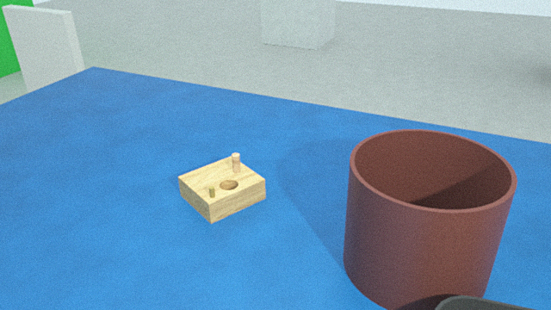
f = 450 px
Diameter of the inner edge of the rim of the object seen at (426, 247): 153 mm
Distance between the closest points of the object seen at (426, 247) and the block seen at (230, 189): 140 mm
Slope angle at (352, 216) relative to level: 90 degrees
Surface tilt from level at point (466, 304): 90 degrees
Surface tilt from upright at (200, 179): 90 degrees
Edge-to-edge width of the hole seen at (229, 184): 26 mm
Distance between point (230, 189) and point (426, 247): 306 mm
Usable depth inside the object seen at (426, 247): 132 mm
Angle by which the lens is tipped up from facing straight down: 60 degrees
